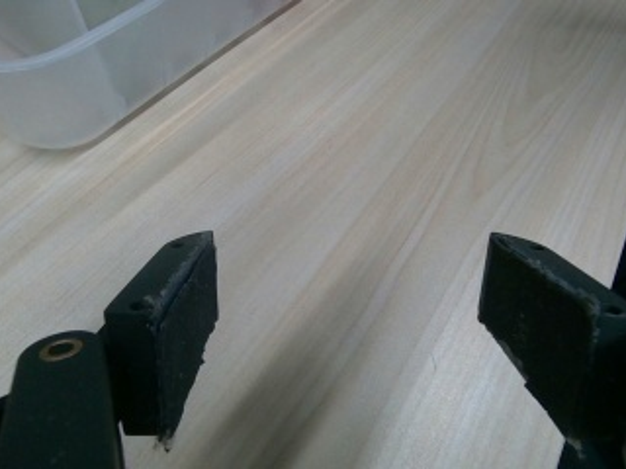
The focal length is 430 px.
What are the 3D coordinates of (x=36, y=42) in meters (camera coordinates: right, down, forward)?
(-0.123, -0.085, 0.187)

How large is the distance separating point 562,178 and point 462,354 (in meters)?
0.11

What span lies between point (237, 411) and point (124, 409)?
0.07 m

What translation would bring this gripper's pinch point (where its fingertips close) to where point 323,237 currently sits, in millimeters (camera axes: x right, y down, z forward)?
(-5, -6, 56)

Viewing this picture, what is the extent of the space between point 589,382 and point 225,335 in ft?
0.36

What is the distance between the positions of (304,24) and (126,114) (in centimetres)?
11.0

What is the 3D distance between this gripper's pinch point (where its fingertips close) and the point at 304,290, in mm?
48

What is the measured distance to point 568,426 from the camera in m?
0.07

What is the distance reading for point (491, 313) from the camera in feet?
0.31

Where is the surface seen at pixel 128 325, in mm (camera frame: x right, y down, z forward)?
(-28, 14, 65)

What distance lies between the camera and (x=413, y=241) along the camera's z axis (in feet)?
0.58

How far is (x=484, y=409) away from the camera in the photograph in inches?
5.84

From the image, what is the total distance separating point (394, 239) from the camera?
17.4cm

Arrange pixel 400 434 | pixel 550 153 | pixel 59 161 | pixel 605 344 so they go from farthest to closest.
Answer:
pixel 550 153
pixel 59 161
pixel 400 434
pixel 605 344

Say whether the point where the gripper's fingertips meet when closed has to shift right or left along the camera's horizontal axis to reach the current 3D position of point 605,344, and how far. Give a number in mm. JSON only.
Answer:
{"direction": "right", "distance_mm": 36}

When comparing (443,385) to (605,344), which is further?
(443,385)

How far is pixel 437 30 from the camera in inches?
9.59

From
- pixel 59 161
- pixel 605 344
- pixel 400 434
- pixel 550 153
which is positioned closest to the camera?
pixel 605 344

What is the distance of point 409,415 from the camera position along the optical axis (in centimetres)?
14.4

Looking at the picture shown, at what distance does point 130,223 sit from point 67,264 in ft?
0.08

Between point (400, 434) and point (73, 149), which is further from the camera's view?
point (73, 149)

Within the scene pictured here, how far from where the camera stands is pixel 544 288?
78 millimetres

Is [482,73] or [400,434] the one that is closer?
[400,434]

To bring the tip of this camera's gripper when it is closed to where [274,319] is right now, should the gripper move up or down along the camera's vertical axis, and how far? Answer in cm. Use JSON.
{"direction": "down", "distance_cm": 2.3}

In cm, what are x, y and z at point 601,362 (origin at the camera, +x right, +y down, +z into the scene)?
(4.5, 2.0, 6.6)

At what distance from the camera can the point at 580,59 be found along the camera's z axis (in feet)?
0.83

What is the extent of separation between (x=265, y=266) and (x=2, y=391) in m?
0.09
